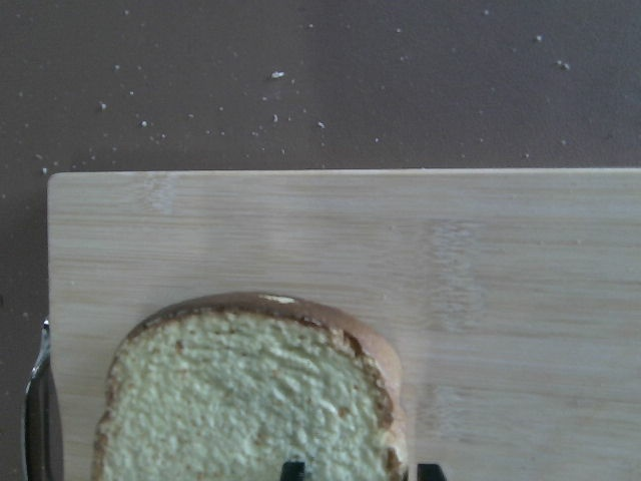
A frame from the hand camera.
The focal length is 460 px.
Q: Let me know the depth of pixel (467, 346). No need to be exact.
A: 158 millimeters.
Q: I need the actual distance from pixel (375, 88) to pixel (313, 194), not the on-screen one. No need to be exact.
A: 48 millimeters.
Q: the depth at pixel (313, 194)? No need to be exact.
A: 166 millimeters.
Q: Between pixel (500, 399) and pixel (139, 42), how much farther out is the latter? No need to be exact.
A: 40 millimeters.
Q: Tell me how far into the scene pixel (587, 70) sits, measured from the camera. No need to be exact.
A: 160 millimeters.
Q: Now determine: pixel (375, 88) or pixel (569, 212), which is farther from the camera?
A: Pixel (375, 88).
